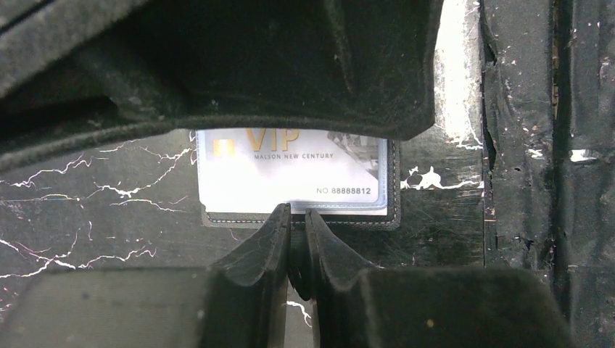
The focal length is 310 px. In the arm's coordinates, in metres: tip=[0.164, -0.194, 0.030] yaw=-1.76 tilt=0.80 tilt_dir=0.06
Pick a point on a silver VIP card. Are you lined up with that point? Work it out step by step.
Silver VIP card: pixel (310, 168)
Going straight down, the gripper lands at: (306, 206)
Gap right in the picture ≈ 0.006 m
Gap up in the picture ≈ 0.022 m
Picture right, in the arm's axes = (cos(yaw), sin(yaw)) = (cos(-1.76), sin(-1.76)) = (-0.188, -0.982)
Picture up, in the arm's axes = (-sin(yaw), cos(yaw)) = (0.982, -0.188)
Move = gap right * picture right + gap up * picture up = 0.006 * (-0.188, -0.982) + 0.022 * (0.982, -0.188) = (0.020, -0.010) m
Target = tip + move = (0.164, -0.194) + (0.020, -0.010) = (0.184, -0.204) m
Length of the move = sqrt(0.020^2 + (-0.010)^2) = 0.022 m
Lined up (within 0.02 m)? 0.022 >= 0.02, so no
